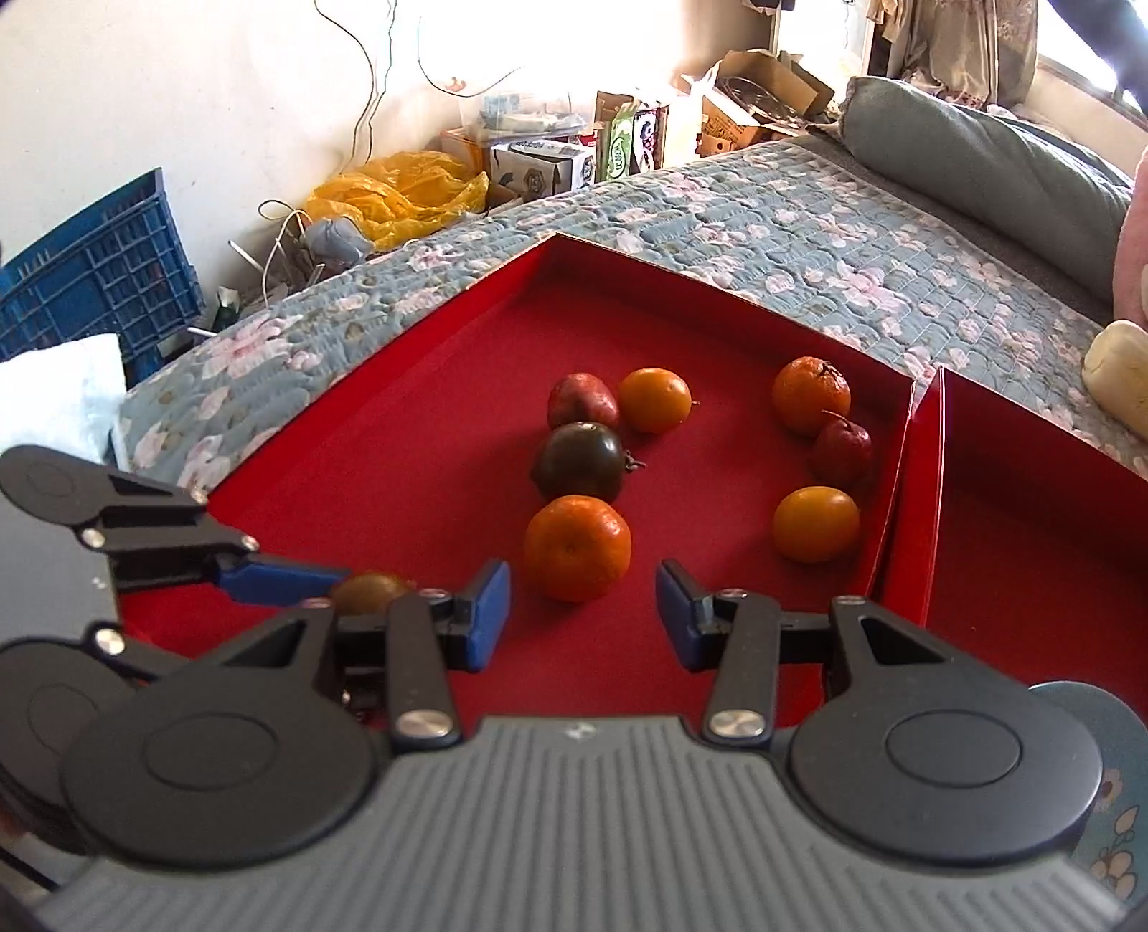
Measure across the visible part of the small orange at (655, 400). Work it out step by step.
Actual span ~ 3.1 cm
Opposite edges: (644, 369), (665, 430)
Span in pixels = sqrt((665 - 644)**2 + (430 - 369)**2) = 65 px
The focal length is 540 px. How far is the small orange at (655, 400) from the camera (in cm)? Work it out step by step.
Distance from the camera = focal length * actual span / span in pixels = 540 * 3.1 / 65 = 25.8 cm
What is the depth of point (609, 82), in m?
1.337
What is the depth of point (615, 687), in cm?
17.6
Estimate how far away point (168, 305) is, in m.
0.712
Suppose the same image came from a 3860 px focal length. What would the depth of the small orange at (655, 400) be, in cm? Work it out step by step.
Distance from the camera = focal length * actual span / span in pixels = 3860 * 3.1 / 65 = 184.1 cm
